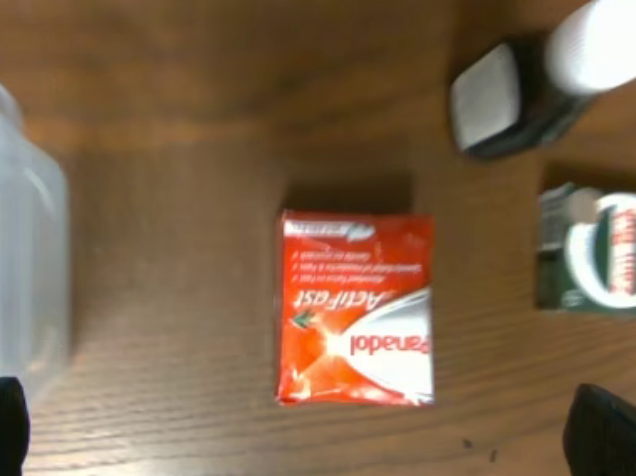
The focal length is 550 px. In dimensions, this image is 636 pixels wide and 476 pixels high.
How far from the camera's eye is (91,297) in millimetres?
256

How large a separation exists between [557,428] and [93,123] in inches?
11.17

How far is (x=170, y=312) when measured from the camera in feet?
0.859

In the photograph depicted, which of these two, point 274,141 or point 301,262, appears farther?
point 274,141

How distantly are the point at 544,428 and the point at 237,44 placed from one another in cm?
25.4

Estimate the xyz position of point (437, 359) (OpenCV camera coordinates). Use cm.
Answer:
(6.1, 6.2, 28.2)

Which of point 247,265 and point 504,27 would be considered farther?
point 504,27

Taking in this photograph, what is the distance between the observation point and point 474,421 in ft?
0.933

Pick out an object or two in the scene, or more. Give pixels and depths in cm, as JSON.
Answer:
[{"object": "red Panadol ActiFast box", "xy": [354, 307], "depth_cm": 24.1}, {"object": "white cap", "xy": [561, 77], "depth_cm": 19.8}]

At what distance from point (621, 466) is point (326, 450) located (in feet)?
0.674

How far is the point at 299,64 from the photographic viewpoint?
27.6 cm

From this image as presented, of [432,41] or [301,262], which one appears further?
[432,41]

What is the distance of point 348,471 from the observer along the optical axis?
0.894 feet

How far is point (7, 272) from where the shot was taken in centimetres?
24.8

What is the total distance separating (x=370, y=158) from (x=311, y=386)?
11.8 centimetres

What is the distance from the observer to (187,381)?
0.858 feet

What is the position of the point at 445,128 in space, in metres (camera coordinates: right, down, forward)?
(0.067, -0.058, 0.288)

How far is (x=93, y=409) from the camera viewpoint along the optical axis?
0.254 m
